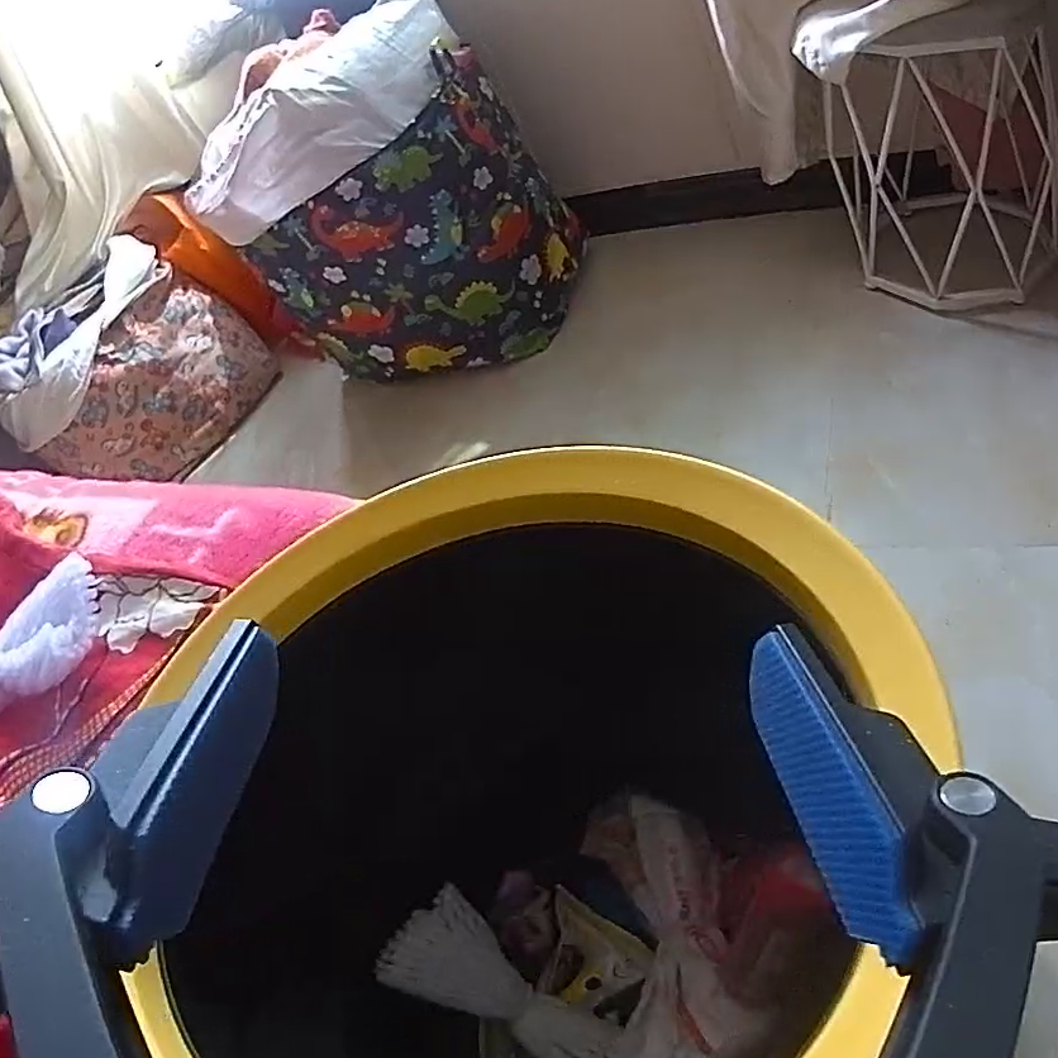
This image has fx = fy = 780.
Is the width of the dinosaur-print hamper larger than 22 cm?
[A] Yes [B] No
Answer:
A
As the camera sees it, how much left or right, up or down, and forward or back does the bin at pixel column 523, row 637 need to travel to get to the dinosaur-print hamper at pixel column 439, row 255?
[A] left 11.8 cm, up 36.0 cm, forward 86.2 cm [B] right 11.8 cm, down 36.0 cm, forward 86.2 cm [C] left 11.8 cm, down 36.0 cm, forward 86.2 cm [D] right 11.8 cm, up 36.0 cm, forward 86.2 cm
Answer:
A
